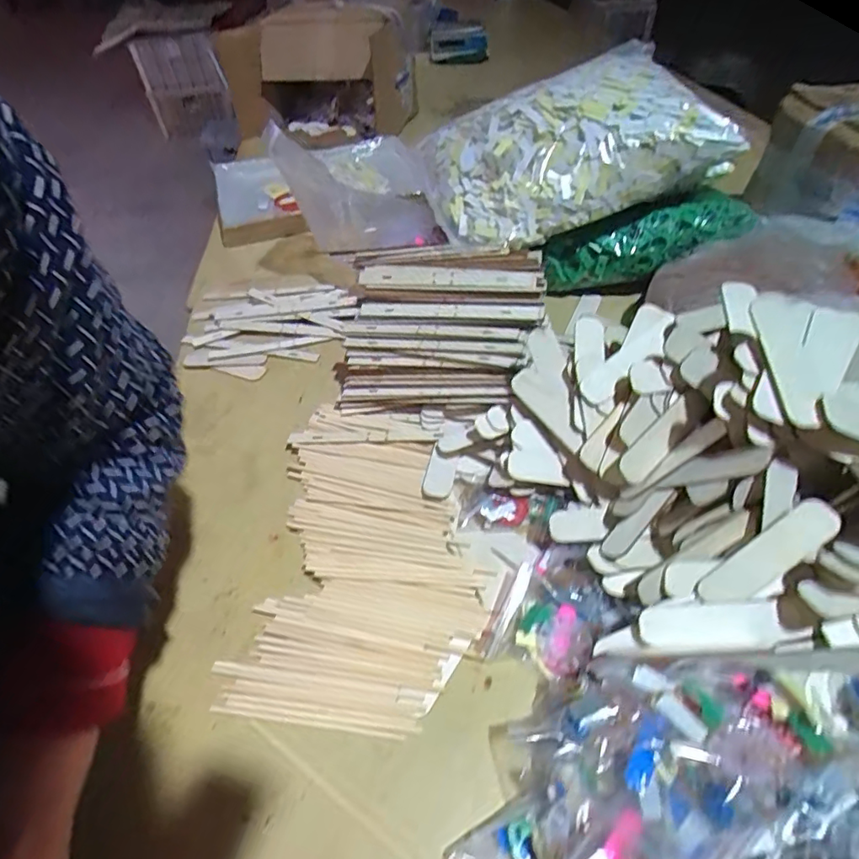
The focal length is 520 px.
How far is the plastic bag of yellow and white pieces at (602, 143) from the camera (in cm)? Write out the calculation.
Edges: (446, 238), (729, 117)
Physical span ≈ 40.1 cm
Span in pixels = sqrt((729 - 446)^2 + (238 - 117)^2) = 308 px
Distance = focal length * physical span / span in pixels = 520 * 40.1 / 308 = 67.7 cm
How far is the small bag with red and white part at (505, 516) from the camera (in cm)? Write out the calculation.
Edges: (461, 498), (549, 520)
Physical span ≈ 8.5 cm
Span in pixels = sqrt((549 - 461)^2 + (520 - 498)^2) = 91 px
Distance = focal length * physical span / span in pixels = 520 * 8.5 / 91 = 48.6 cm
